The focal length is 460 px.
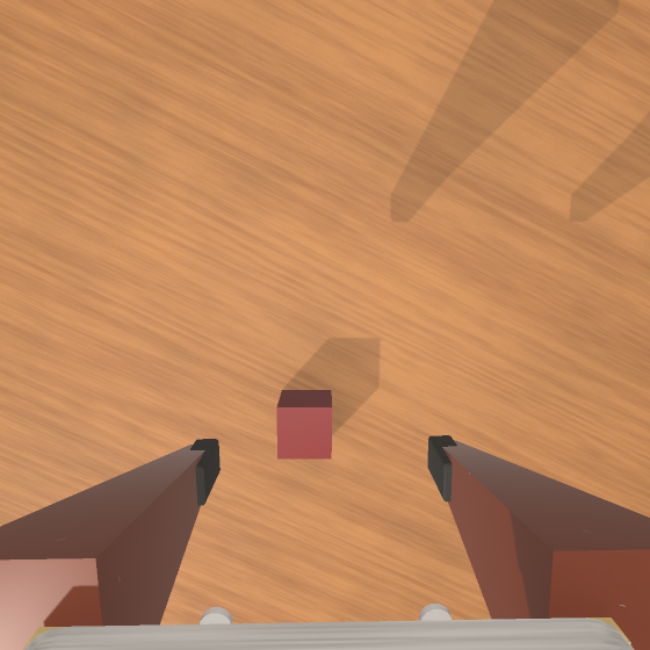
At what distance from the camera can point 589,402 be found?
0.765 ft

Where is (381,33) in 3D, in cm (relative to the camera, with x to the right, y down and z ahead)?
(2.5, -12.9, 20.3)

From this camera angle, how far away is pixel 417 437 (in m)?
0.236

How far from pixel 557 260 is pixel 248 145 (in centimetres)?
15.6

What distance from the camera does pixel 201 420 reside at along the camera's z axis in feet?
0.770

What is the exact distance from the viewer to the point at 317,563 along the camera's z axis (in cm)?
24.9

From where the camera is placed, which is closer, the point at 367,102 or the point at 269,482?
the point at 367,102

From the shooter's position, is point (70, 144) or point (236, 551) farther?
point (236, 551)

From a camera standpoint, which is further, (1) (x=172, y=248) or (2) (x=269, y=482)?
(2) (x=269, y=482)

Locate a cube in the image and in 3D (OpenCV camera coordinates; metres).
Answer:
(304,425), at (-0.009, 0.046, 0.209)

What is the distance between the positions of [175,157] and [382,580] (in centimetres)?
24.2

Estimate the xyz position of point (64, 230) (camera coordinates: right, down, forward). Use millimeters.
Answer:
(-124, -45, 218)

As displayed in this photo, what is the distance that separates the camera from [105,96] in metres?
0.208

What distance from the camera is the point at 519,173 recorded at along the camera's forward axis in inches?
8.42

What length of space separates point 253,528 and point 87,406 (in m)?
0.107

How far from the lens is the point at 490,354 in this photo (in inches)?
9.01

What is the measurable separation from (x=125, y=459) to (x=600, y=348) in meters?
0.247

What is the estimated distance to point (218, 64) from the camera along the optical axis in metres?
0.206
